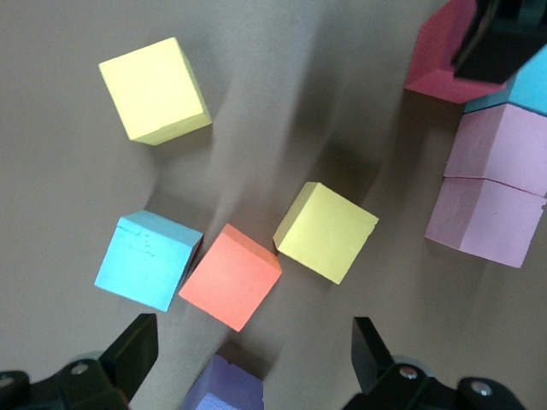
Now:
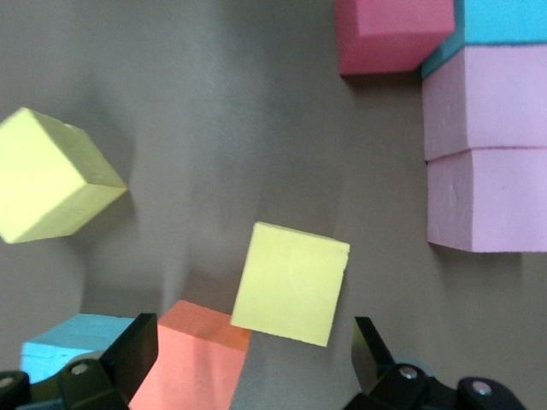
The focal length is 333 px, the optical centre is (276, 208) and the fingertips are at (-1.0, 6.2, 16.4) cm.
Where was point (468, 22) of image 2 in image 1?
[516, 87]
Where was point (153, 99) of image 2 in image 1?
[253, 57]
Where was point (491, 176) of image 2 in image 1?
[490, 202]
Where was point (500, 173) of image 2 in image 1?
[496, 202]
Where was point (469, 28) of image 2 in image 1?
[515, 91]
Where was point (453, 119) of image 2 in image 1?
[478, 152]
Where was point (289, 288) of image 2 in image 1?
[327, 236]
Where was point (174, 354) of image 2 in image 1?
[229, 258]
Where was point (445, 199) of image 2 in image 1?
[450, 209]
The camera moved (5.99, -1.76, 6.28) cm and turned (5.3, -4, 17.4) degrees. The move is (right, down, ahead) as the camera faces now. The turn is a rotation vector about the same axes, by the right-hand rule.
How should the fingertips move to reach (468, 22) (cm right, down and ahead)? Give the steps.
Match in image 1: (516, 87)
Lens distortion: small
Corrected for the turn = (516, 87) rotated by (-5.3, 4, -17.4) degrees = (498, 46)
Shift in x = 498 − 468 = 30 px
Pixels from centre = 498 − 276 = 222 px
Depth = (focal length × move right − pixels from centre × move ahead) / shift = (333 × 5.99 − 222 × 6.28) / 30 = (1994.67 − 1394.16) / 30 = 600.51 / 30 = 20.0 cm
Right of the camera ≈ 11.7 cm
Down from the camera ≈ -11.3 cm
From the fingertips = (right, down, depth) − fingertips = (11.7, -11.3, 20.0) − (-1.0, 6.2, 16.4) = (12.7, -17.5, 3.6) cm
If I closed now, would that point be between the fingertips? no
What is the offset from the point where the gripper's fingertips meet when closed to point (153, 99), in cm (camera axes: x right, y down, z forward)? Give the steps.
Match in image 1: (253, 57)
Lens distortion: small
Corrected for the turn = (253, 57) rotated by (-5.3, 4, -17.4) degrees = (239, 103)
Shift in x = 239 − 153 = 86 px
Pixels from centre = 239 − 276 = -37 px
Depth = (focal length × move right − pixels from centre × move ahead) / shift = (333 × 5.99 − (-37) × 6.28) / 86 = (1994.67 − (-232.36)) / 86 = 2227.03 / 86 = 25.9 cm
Right of the camera = (x − centre x) × depth / focal length = (153 − 276) × 25.9 / 333 = -9.6 cm
Down from the camera = (y − centre y) × depth / focal length = (99 − 208) × 25.9 / 333 = -8.5 cm
From the fingertips = (right, down, depth) − fingertips = (-9.6, -8.5, 25.9) − (-1.0, 6.2, 16.4) = (-8.6, -14.7, 9.5) cm
If I closed now, would that point be between the fingertips? no
